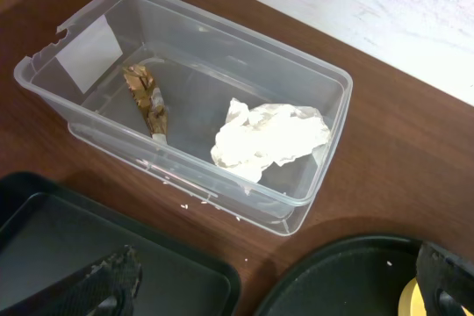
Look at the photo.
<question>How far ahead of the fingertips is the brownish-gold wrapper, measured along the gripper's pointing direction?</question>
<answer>That'd be 31.3 cm.</answer>
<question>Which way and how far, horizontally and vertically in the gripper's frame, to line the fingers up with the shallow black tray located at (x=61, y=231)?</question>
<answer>It's 24.0 cm left and 13.5 cm down.</answer>
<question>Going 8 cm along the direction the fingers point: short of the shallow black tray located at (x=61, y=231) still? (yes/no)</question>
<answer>yes</answer>
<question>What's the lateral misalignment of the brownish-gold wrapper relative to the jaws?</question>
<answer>Close to 18.2 cm left.</answer>
